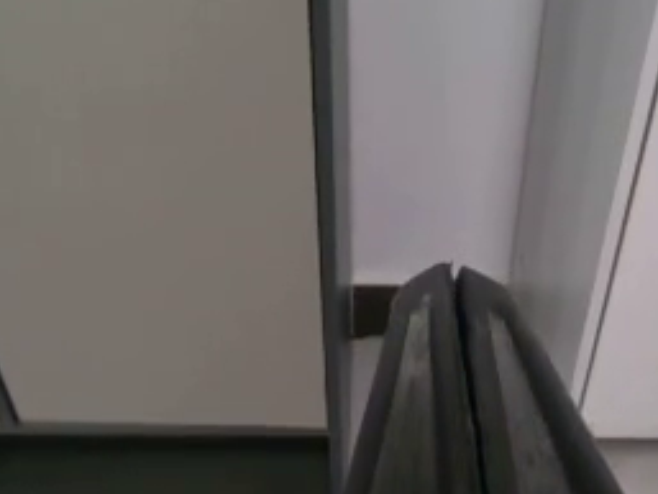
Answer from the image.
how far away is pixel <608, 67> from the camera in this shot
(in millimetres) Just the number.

517

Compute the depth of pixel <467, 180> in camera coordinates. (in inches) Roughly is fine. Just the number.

32

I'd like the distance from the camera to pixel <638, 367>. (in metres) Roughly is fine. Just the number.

0.58

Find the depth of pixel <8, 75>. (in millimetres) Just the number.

467

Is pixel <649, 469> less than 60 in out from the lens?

Yes.

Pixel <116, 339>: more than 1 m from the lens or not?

No.

